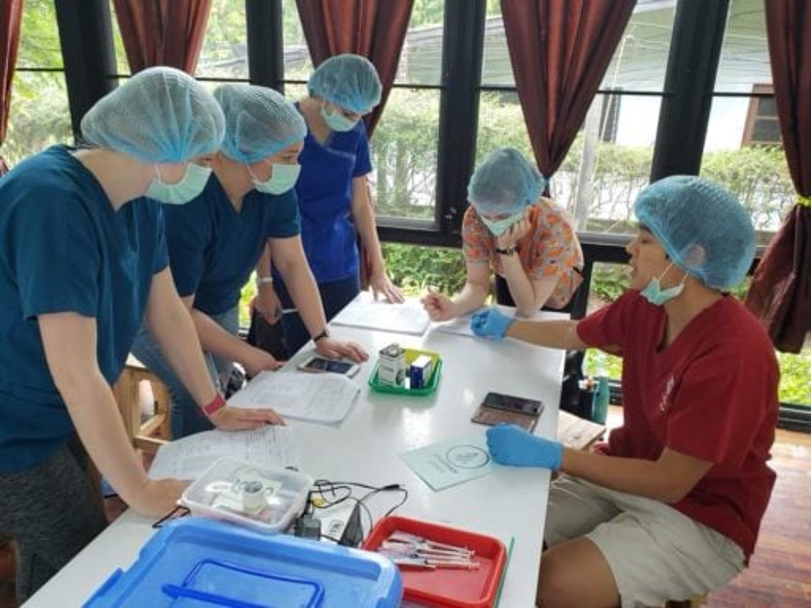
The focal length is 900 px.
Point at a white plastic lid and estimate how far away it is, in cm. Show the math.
Position in the image: (249, 494)
Endpoints: (184, 491), (306, 497)
Apparent size = sqrt((306 - 184)**2 + (497 - 491)**2) = 122 px
True size ~ 18.5 cm
Depth = focal length * true size / apparent size = 900 * 18.5 / 122 = 136.5 cm
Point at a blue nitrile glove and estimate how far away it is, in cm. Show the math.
Position in the image: (523, 448)
Endpoints: (488, 439), (561, 458)
Apparent size = sqrt((561 - 488)**2 + (458 - 439)**2) = 75 px
True size ~ 13.2 cm
Depth = focal length * true size / apparent size = 900 * 13.2 / 75 = 158.4 cm
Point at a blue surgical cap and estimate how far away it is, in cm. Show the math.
Position in the image: (157, 117)
Endpoints: (83, 119), (222, 117)
Apparent size = sqrt((222 - 83)**2 + (119 - 117)**2) = 139 px
True size ~ 22.4 cm
Depth = focal length * true size / apparent size = 900 * 22.4 / 139 = 145.0 cm
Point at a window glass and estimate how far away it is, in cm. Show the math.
Position in the image: (406, 154)
Endpoints: (401, 217), (412, 89)
Apparent size = sqrt((412 - 401)**2 + (217 - 89)**2) = 128 px
True size ~ 46.7 cm
Depth = focal length * true size / apparent size = 900 * 46.7 / 128 = 328.4 cm
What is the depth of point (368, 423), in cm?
169.9
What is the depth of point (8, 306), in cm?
137.9
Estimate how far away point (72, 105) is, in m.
3.499
